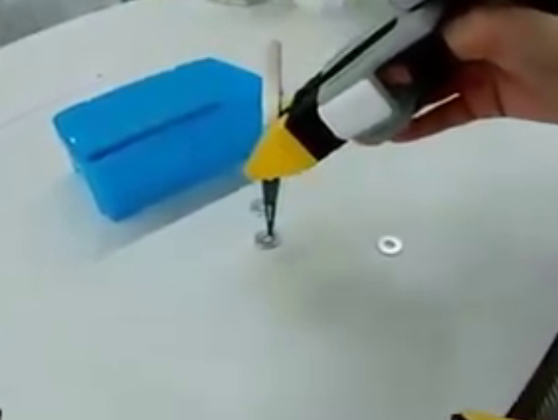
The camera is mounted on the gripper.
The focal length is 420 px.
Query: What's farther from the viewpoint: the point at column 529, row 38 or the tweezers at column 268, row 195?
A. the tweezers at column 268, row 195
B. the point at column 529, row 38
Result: A.
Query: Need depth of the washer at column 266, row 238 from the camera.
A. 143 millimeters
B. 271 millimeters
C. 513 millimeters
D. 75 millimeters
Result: B.
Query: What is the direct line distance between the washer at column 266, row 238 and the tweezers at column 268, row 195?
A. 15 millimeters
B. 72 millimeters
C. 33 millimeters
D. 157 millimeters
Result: C.
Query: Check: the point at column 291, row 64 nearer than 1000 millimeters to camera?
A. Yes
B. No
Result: A.
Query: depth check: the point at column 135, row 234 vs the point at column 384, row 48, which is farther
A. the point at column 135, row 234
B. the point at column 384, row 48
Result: A.
